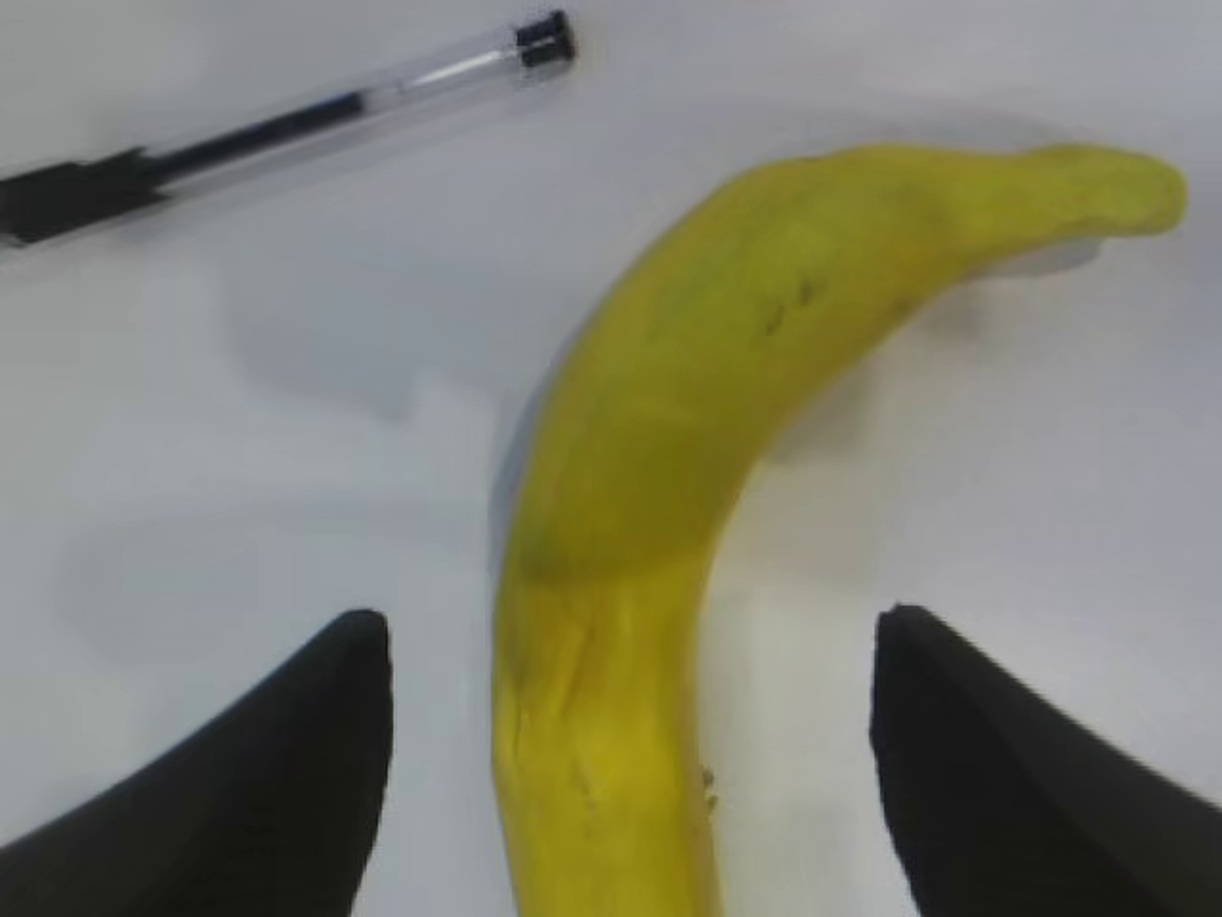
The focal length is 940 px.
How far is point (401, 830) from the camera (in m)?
0.194
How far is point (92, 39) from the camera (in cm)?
18.0
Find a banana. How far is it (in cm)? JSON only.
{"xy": [667, 461], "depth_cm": 13.7}
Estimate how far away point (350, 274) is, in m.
0.178
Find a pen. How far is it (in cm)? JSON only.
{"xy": [285, 123], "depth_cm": 17.5}
